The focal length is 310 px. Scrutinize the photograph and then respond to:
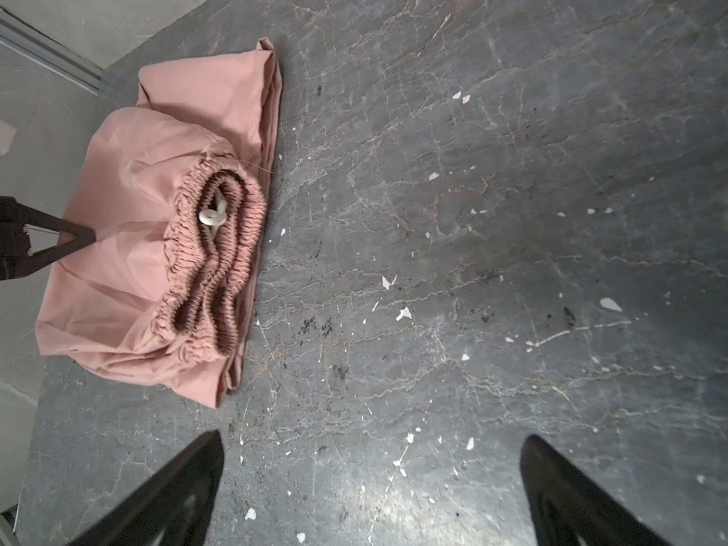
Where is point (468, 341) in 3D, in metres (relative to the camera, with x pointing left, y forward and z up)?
(-0.063, 0.182, -0.038)

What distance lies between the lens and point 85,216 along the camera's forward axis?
13.29 inches

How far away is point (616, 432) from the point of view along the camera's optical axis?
5.62 inches

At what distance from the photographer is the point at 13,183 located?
20.59 inches

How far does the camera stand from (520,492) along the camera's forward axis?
15.9 cm

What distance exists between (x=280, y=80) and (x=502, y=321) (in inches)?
11.22

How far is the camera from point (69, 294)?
33.3 centimetres

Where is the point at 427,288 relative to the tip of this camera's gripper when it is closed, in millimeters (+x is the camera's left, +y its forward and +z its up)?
(-40, 105, 41)

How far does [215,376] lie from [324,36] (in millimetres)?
299

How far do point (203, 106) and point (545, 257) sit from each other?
14.08 inches

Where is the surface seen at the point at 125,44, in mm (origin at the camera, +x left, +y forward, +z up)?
(389, 512, 352)

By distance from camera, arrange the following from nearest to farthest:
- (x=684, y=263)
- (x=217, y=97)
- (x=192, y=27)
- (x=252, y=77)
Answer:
(x=684, y=263) → (x=252, y=77) → (x=217, y=97) → (x=192, y=27)

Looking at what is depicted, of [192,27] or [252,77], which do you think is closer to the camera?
[252,77]

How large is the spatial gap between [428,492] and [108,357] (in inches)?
12.43

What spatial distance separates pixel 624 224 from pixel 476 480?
151 mm

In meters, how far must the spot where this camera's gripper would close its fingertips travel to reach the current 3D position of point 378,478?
0.13

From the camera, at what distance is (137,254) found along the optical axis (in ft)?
0.96

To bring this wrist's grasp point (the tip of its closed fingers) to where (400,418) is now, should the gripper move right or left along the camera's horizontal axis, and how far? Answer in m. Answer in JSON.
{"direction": "right", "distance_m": 0.022}

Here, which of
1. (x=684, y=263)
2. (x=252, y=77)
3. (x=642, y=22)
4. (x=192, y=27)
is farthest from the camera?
(x=192, y=27)

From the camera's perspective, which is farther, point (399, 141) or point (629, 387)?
point (399, 141)

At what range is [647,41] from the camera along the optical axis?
0.515ft

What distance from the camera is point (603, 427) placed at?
14.5 centimetres

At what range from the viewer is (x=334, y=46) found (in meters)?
0.27

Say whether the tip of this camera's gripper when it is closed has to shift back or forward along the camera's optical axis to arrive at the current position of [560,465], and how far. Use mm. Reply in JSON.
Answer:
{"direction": "back", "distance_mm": 17}

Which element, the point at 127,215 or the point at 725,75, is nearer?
the point at 725,75

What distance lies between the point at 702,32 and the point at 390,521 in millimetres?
301

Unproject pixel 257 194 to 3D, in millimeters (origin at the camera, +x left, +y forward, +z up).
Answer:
(92, 268, 63)
